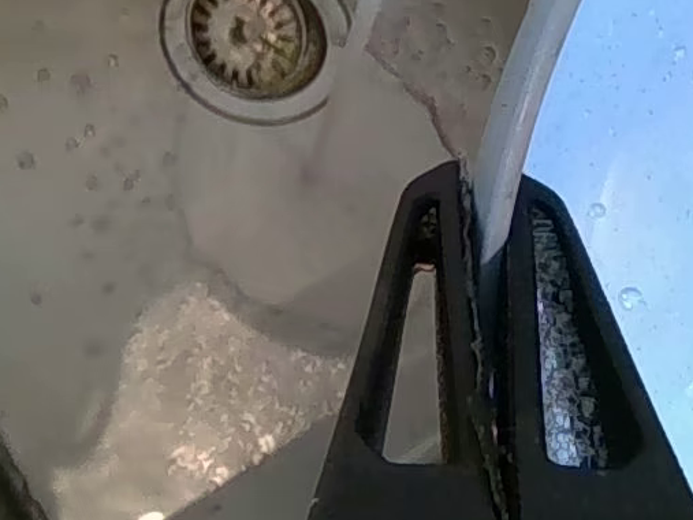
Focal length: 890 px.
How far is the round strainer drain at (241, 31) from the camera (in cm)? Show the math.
Real size ≈ 10.2 cm
Edges: (163, 8), (325, 57)
Apparent size = sqrt((325 - 163)^2 + (57 - 8)^2) = 169 px
Depth = focal length * real size / apparent size = 890 * 10.2 / 169 = 53.7 cm
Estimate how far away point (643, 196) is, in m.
0.156
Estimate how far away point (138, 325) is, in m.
0.479
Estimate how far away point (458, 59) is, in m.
0.571
